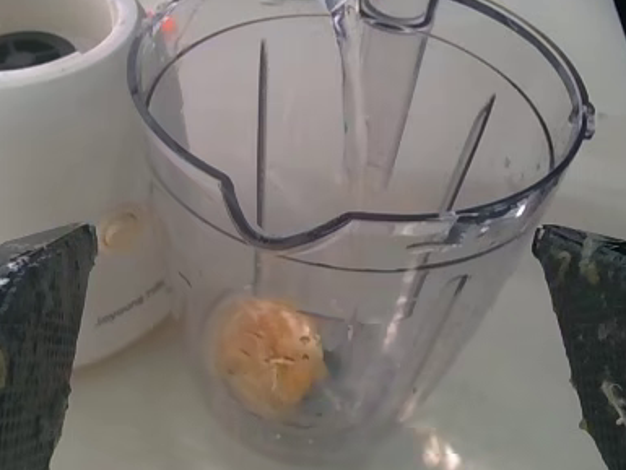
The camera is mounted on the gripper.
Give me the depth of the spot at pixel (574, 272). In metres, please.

Close to 0.094 m.

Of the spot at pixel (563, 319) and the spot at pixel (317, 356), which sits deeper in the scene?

The spot at pixel (317, 356) is the more distant one.

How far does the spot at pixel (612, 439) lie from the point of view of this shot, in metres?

Somewhere near 0.087 m.

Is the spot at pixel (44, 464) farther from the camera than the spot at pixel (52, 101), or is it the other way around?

The spot at pixel (52, 101), by depth.

